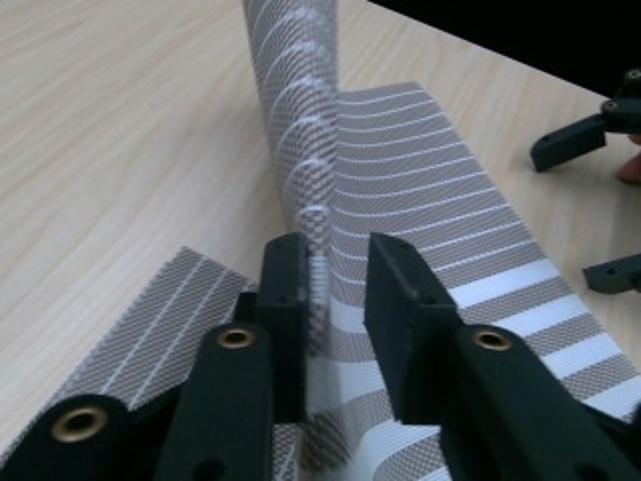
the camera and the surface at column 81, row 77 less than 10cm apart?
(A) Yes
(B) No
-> B
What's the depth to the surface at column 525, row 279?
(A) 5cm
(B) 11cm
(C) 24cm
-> C
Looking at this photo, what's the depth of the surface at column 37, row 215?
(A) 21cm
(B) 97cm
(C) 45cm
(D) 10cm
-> A
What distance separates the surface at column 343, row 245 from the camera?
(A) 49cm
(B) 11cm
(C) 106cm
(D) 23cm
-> D
